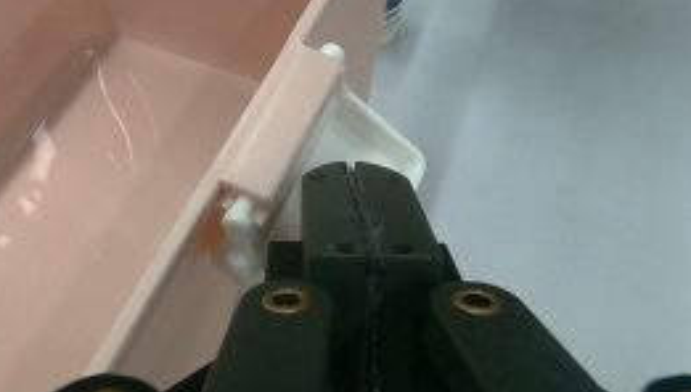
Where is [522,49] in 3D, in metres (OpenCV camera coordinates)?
(0.086, -0.072, 0.290)

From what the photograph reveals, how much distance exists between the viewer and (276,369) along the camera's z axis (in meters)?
0.061

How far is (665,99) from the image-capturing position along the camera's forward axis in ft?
0.914

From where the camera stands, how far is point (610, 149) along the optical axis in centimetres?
26.1

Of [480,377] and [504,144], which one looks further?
[504,144]

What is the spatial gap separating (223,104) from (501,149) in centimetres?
12.5

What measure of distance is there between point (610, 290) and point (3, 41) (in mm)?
264

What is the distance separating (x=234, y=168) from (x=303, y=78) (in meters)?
0.026

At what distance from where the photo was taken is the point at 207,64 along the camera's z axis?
268 millimetres

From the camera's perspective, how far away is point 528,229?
23.7 centimetres

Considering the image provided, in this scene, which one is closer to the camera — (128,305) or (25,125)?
(128,305)

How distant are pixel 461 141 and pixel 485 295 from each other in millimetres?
187

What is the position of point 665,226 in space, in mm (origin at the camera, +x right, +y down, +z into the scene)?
(131, 13, 243)

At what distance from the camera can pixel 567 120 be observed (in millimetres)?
269

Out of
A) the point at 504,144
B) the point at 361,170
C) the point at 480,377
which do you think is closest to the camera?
the point at 480,377

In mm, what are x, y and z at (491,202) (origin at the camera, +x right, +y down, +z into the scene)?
(60, 3, 243)

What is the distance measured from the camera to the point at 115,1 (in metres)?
0.256

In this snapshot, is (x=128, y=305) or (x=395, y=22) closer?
(x=128, y=305)

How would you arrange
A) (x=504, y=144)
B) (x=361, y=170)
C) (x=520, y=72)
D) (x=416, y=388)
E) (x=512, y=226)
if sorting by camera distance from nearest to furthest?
(x=416, y=388) < (x=361, y=170) < (x=512, y=226) < (x=504, y=144) < (x=520, y=72)

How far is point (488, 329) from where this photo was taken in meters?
0.070

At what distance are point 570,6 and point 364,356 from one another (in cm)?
28.0

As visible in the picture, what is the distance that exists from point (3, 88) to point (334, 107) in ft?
0.664

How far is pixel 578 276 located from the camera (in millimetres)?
228
